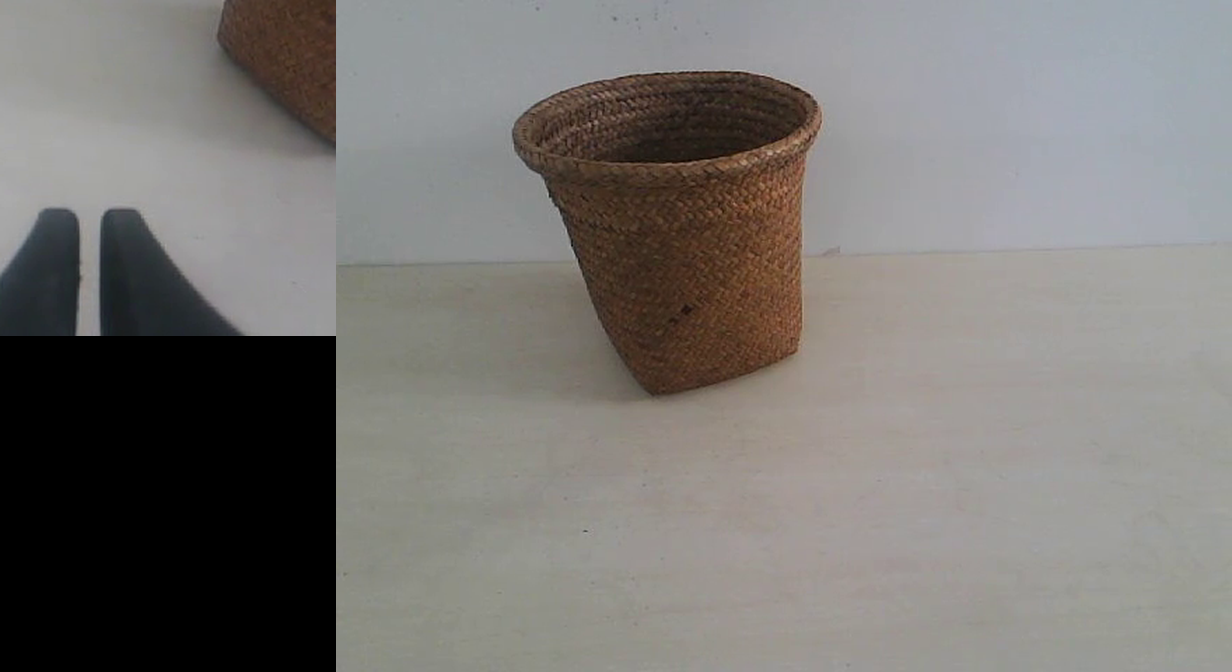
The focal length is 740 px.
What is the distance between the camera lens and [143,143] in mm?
471

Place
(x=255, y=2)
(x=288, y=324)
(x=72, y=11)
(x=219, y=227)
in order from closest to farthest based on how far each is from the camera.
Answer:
(x=288, y=324), (x=219, y=227), (x=255, y=2), (x=72, y=11)

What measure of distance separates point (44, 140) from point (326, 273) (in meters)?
0.180

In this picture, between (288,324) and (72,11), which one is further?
(72,11)

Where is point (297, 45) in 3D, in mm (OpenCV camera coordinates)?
(85, -80, 489)

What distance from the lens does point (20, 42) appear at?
21.30 inches

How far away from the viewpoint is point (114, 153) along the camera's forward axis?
0.457 m

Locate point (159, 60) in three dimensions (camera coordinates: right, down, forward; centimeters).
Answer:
(-0.6, -8.2, 56.0)

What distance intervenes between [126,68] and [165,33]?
0.233 feet

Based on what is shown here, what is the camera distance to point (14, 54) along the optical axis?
1.726 ft

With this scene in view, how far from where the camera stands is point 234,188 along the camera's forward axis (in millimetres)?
453

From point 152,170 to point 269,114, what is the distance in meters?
0.117

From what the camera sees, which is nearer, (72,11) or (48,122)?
(48,122)

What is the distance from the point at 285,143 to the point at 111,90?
0.404 ft

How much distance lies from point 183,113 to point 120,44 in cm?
9.6

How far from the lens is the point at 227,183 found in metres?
0.454

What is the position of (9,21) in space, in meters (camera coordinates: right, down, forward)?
(-0.124, -0.115, 0.565)

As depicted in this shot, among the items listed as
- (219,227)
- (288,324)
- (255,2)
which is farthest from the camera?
(255,2)

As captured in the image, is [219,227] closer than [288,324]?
No

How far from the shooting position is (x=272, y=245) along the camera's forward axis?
0.419 m

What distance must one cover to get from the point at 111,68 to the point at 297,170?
15.4 cm

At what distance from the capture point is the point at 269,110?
530 millimetres

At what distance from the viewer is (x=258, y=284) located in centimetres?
39.4
